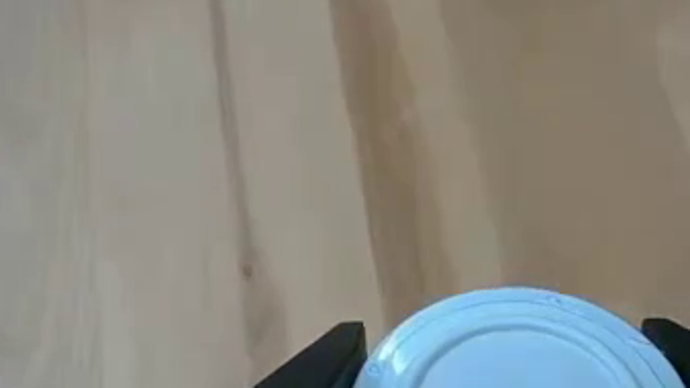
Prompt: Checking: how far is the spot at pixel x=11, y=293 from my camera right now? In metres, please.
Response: Somewhere near 0.224 metres.

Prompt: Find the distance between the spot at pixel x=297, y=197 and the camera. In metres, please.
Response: It's 0.243 metres away.

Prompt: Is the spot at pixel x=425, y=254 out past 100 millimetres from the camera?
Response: Yes.

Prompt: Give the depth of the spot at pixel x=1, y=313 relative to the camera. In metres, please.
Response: Roughly 0.222 metres from the viewpoint.

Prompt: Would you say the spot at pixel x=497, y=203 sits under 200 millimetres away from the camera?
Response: No.

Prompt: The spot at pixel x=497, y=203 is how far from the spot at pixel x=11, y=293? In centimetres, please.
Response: It comes to 16.7 centimetres.

